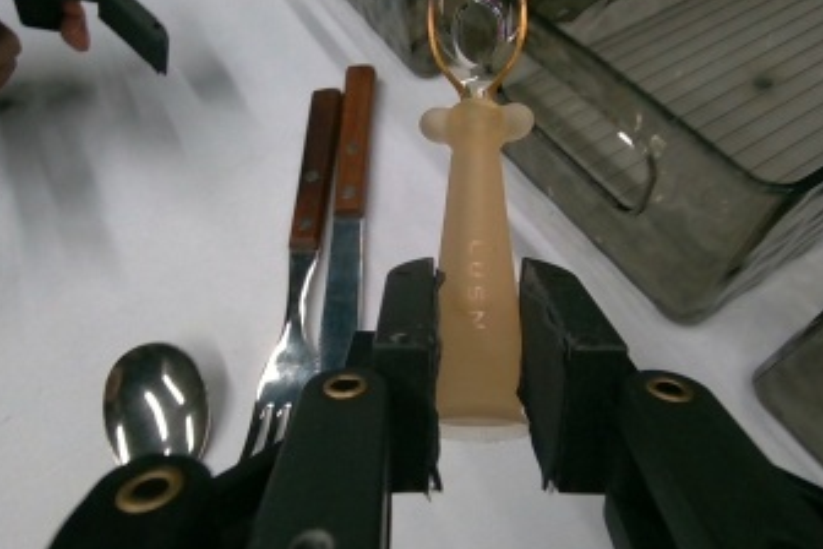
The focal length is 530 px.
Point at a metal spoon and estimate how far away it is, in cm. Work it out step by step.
Position in the image: (155, 395)
Endpoints: (103, 407), (207, 397)
Size in pixels = sqrt((207 - 103)^2 + (407 - 397)^2) = 104 px
Real size ≈ 3.5 cm
Distance = focal length * real size / size in pixels = 530 * 3.5 / 104 = 17.8 cm
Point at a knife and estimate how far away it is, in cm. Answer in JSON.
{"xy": [361, 77], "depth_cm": 27.4}
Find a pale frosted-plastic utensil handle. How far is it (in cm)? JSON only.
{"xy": [476, 126], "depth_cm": 14.9}
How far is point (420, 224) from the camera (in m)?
0.232
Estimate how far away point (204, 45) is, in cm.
32.5
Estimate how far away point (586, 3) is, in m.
0.267
